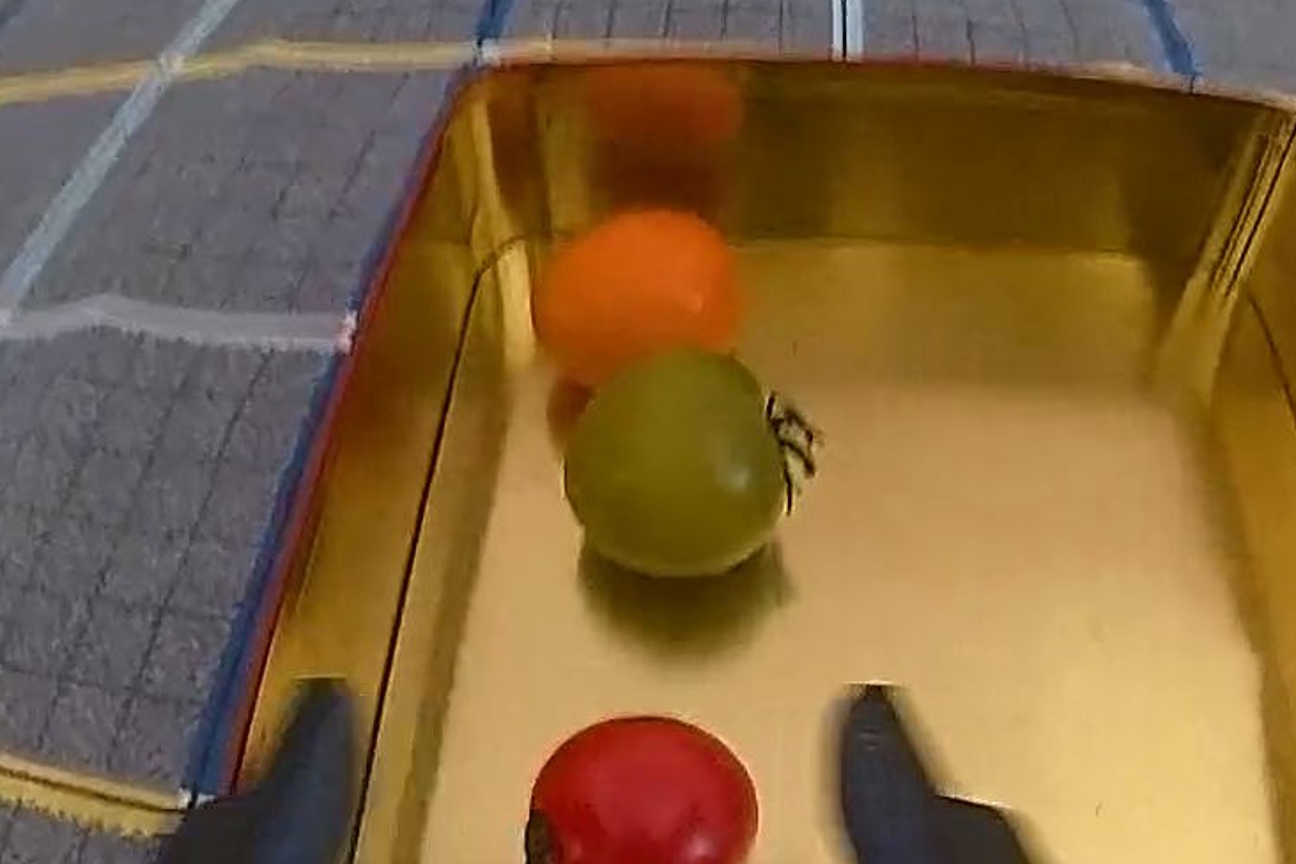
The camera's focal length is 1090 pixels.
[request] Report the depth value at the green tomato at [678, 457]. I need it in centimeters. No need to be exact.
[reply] 16 cm
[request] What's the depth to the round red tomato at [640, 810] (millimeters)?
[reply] 133 mm
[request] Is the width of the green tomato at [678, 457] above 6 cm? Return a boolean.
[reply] False
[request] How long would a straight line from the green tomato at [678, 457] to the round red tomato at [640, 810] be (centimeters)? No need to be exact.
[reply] 5 cm
